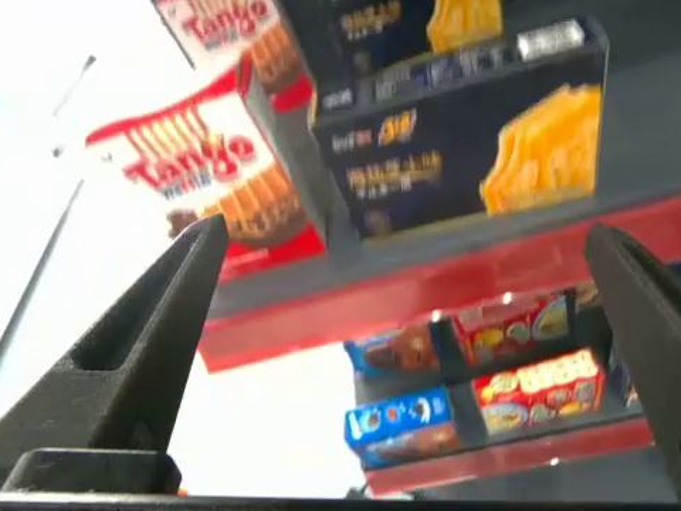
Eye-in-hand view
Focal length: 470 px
Q: Can you tell if point 115,406 is more than 50 millimetres away from the camera?
A) No
B) Yes
A: B) Yes
Q: Looking at this photo, is point 521,317 or point 250,234 farther from where the picture was taken?
A) point 521,317
B) point 250,234
A: A) point 521,317
Q: Point 473,337 is how far from the camera?
A) 629 millimetres
B) 81 millimetres
C) 160 millimetres
D) 317 millimetres
A: A) 629 millimetres
Q: Let me know the depth of point 224,73.
A) 260 millimetres
B) 182 millimetres
A: A) 260 millimetres
Q: what is distance of point 423,162 to the camera
A) 738 millimetres
B) 273 millimetres
C) 448 millimetres
D) 1213 millimetres
A: B) 273 millimetres
Q: Along the viewing direction, how far away is point 175,156?
A) 273 millimetres
B) 182 millimetres
A: A) 273 millimetres
Q: Give the 3D distance separating point 224,73 and point 115,406.
A) 225 millimetres
B) 120 millimetres
A: A) 225 millimetres
